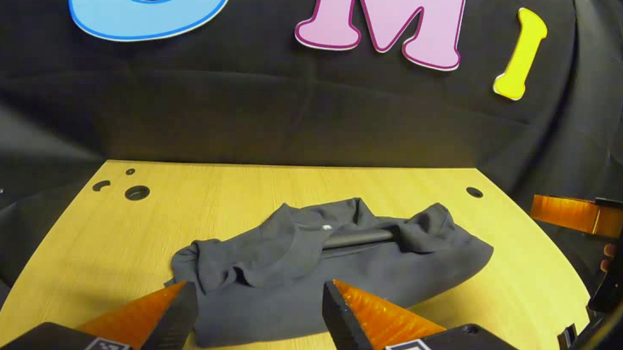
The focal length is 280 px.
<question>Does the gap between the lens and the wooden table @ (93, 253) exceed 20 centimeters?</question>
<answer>Yes</answer>
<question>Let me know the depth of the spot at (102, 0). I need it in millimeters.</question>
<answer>Close to 252 millimeters.</answer>
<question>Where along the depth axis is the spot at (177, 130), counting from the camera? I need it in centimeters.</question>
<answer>The spot at (177, 130) sits about 50.6 centimeters away.</answer>
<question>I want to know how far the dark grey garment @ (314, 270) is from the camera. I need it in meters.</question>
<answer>Looks like 0.384 meters.</answer>
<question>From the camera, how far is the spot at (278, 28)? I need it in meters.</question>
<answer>It's 0.389 meters away.</answer>
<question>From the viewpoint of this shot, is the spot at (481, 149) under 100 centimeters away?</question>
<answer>Yes</answer>
